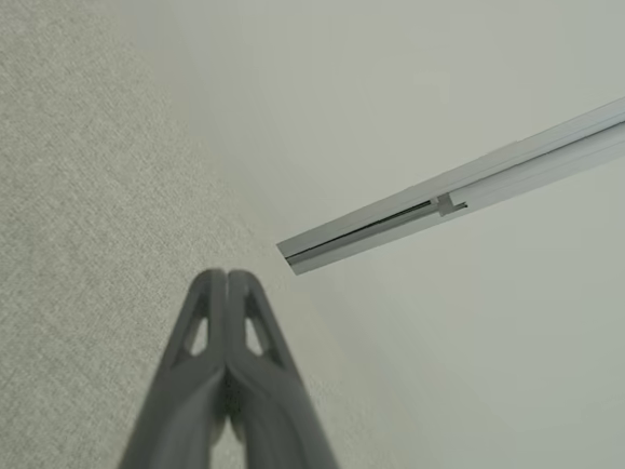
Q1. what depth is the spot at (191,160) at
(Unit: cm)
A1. 33.7

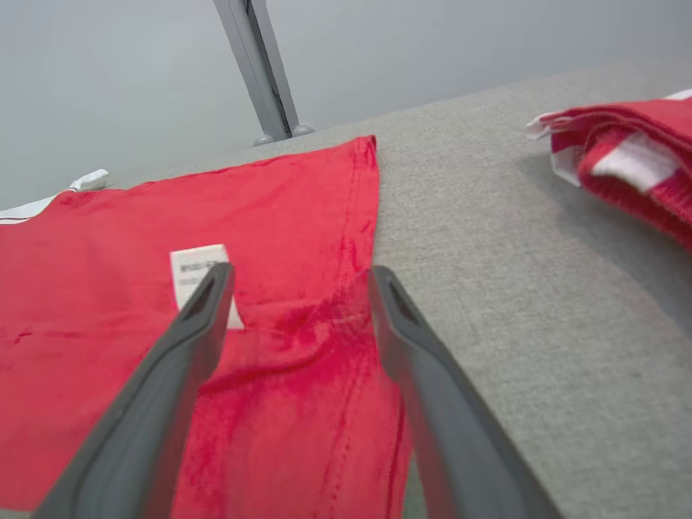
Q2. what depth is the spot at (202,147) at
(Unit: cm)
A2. 59.5

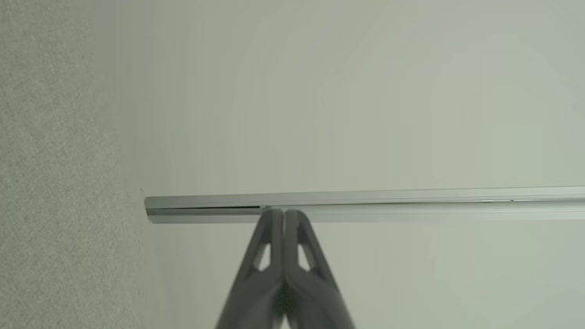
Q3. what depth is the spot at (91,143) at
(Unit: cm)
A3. 29.0

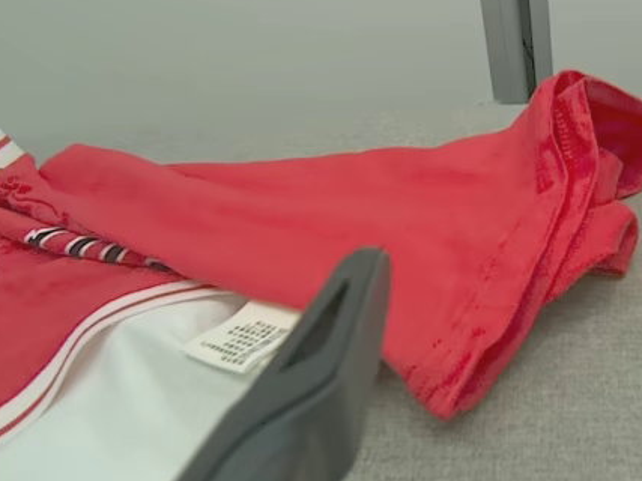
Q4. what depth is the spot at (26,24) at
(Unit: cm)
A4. 87.3

